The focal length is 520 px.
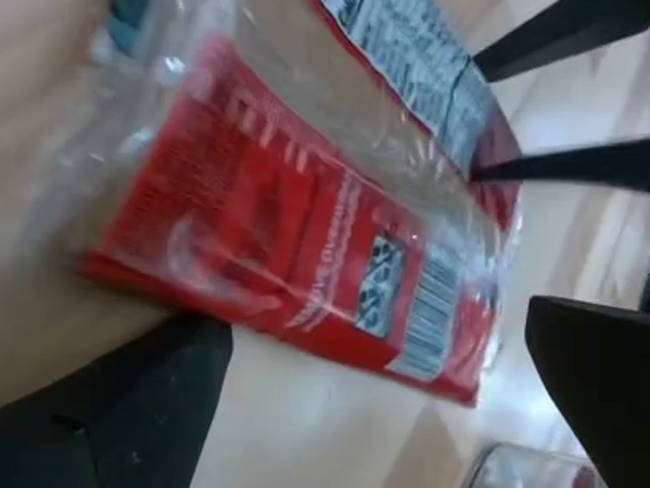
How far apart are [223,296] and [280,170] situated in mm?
28

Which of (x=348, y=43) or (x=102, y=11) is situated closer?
(x=102, y=11)

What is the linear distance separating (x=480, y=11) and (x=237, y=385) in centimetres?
15.2

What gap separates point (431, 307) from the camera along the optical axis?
153 mm

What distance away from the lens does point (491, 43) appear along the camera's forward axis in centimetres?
17.2

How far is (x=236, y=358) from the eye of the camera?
0.364 feet

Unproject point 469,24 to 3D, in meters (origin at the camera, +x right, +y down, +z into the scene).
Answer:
(0.050, -0.076, 0.175)

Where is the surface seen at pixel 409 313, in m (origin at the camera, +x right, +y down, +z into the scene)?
(0.023, 0.019, 0.144)

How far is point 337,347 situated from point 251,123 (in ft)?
0.186

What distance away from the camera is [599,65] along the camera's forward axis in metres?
0.289

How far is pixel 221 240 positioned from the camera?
3.72 inches

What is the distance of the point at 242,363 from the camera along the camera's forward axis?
11.2 centimetres

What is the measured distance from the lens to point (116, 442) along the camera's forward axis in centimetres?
6.7

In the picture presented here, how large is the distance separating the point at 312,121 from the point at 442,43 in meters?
0.063

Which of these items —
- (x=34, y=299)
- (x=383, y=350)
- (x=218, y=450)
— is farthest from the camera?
(x=383, y=350)

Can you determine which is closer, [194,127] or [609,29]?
[194,127]

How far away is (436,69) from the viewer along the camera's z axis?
0.485ft

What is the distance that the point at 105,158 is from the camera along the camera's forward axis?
0.080 m

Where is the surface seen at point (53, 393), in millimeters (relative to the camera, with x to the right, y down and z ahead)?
(-36, 20, 68)

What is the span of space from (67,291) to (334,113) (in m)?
0.067

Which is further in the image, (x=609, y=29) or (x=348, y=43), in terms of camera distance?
(x=609, y=29)

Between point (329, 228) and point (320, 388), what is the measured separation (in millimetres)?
44

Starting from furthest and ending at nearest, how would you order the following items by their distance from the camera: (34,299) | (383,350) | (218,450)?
1. (383,350)
2. (218,450)
3. (34,299)
